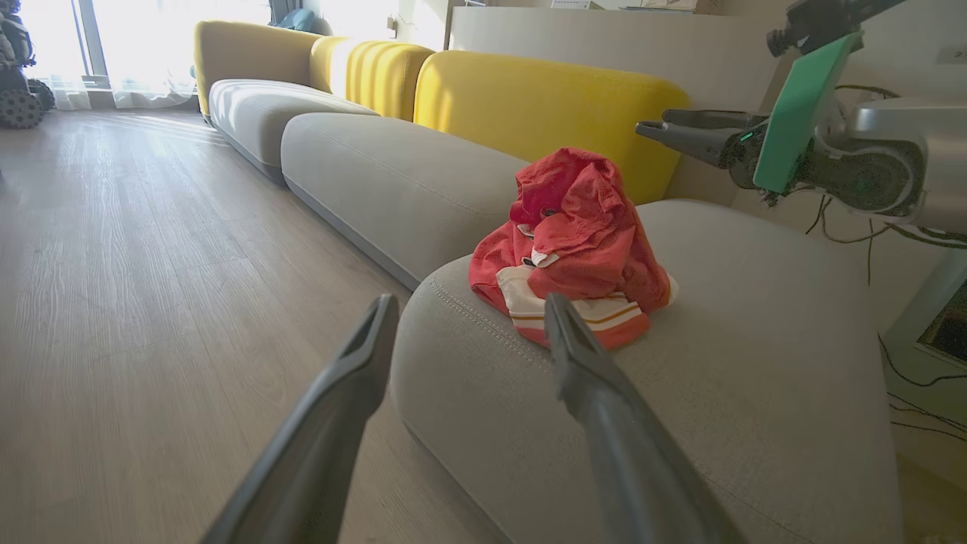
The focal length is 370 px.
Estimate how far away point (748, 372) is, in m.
0.383
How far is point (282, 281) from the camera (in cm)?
102.3
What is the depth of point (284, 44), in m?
2.336
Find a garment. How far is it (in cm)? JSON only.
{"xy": [572, 233], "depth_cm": 40.7}
